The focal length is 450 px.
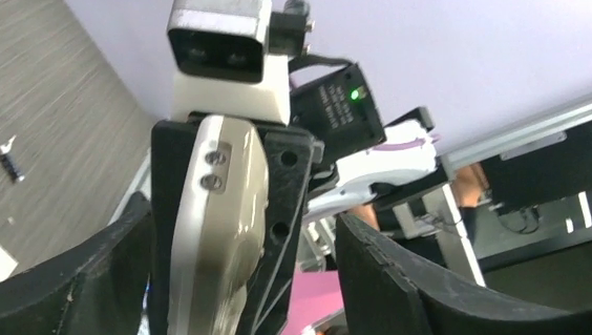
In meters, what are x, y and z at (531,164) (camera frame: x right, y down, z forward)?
(0.481, -0.007, 0.982)

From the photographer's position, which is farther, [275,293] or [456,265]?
[456,265]

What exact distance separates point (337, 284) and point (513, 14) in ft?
1.70

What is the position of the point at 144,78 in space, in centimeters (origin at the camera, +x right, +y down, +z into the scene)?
(-25.9, -15.2, 75.0)

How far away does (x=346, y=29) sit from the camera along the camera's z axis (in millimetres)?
727

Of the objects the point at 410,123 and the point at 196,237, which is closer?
the point at 196,237

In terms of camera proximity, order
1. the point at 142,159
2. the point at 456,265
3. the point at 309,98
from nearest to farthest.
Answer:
the point at 309,98, the point at 142,159, the point at 456,265

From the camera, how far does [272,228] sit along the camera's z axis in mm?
201

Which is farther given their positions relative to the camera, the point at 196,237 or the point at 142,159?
the point at 142,159

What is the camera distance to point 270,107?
0.22 meters

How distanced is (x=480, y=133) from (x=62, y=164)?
26.80 inches

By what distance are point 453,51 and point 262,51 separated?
639 mm

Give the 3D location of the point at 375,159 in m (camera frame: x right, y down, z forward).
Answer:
(0.075, -0.008, 0.447)

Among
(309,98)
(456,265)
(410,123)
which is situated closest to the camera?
(309,98)

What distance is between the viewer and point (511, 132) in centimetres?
81.2

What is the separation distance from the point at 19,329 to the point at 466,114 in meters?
0.83

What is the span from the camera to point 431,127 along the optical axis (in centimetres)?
52.6

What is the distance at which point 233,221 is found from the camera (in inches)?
5.26

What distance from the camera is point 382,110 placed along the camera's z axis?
800 millimetres

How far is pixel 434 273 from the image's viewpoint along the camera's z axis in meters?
0.09

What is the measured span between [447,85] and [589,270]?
350.6 cm

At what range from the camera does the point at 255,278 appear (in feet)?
0.62

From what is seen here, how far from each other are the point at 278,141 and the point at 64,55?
1.774ft
